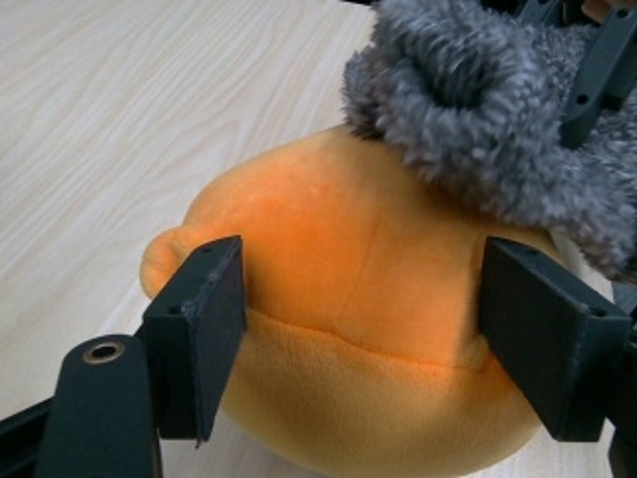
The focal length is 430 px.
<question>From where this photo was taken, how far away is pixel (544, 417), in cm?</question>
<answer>7.4 centimeters from the camera.</answer>
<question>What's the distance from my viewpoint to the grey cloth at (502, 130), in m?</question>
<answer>It's roughly 0.089 meters from the lens.</answer>
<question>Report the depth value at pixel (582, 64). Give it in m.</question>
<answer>Estimated at 0.118 meters.</answer>
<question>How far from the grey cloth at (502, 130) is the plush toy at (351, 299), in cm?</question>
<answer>Just about 4.8 centimeters.</answer>
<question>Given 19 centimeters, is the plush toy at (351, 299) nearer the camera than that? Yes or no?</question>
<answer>Yes.</answer>
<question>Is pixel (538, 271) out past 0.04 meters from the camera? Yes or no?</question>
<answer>Yes.</answer>
